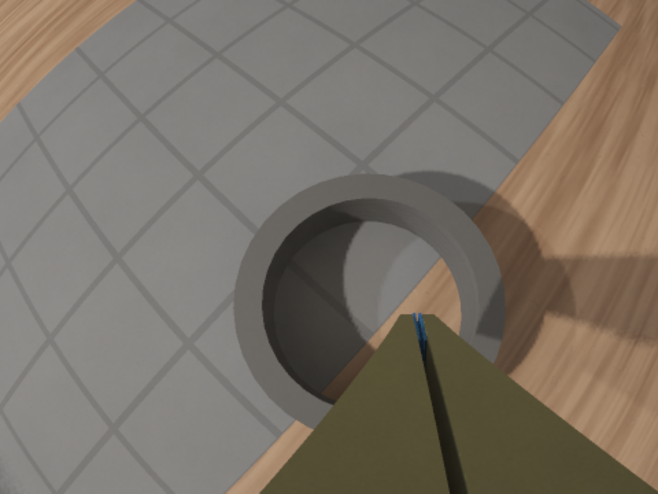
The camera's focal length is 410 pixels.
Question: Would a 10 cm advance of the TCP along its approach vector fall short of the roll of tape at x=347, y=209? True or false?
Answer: False.

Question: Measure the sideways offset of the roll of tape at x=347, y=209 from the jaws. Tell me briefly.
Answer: For the roll of tape at x=347, y=209: 2 cm left.

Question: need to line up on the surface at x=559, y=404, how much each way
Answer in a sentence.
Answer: Move 7 cm right and 5 cm down to align with the surface at x=559, y=404.

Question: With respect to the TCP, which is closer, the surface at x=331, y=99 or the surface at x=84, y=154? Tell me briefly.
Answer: Closest is the surface at x=331, y=99.

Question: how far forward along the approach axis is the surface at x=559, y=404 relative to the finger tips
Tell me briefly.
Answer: Roughly 3 cm ahead of the tips.

